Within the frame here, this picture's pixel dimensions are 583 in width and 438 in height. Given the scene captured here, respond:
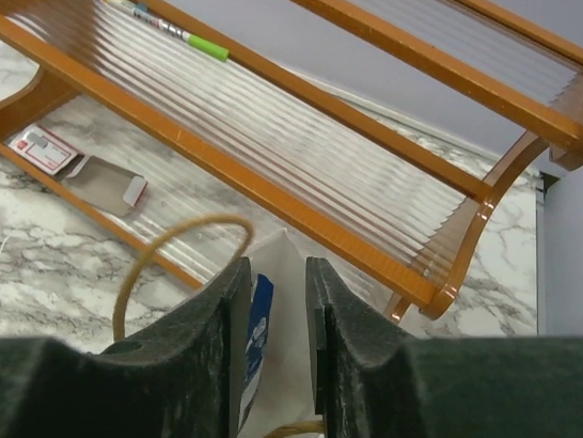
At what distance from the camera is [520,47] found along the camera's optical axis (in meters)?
0.261

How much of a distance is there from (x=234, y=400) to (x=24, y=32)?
39.4cm

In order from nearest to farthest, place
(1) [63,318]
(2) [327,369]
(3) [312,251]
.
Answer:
(2) [327,369] < (1) [63,318] < (3) [312,251]

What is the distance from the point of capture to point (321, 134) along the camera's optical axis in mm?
598

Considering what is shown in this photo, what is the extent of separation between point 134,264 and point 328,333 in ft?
1.282

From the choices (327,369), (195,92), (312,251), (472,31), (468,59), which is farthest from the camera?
(195,92)

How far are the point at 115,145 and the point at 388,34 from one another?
0.391m

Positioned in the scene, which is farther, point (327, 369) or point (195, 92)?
point (195, 92)

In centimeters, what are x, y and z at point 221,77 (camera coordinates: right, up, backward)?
(-10.3, 20.9, -61.7)

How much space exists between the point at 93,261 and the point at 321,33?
17.45 inches

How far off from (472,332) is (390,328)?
43.5 cm

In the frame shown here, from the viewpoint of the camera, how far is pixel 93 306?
0.403m

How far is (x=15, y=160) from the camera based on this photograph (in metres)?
0.445

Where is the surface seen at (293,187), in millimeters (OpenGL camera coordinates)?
(2, 40, -533)

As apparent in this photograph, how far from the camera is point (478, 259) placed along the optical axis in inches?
20.65

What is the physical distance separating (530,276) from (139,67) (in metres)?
0.596

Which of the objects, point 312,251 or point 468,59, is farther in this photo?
point 312,251

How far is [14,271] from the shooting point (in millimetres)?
406

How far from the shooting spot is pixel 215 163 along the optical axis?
32.6 centimetres

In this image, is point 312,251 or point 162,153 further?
point 162,153

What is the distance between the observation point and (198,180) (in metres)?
0.508

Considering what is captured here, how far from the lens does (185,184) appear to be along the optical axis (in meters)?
0.500

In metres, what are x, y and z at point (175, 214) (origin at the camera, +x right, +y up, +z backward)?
(-0.130, 0.005, -0.474)
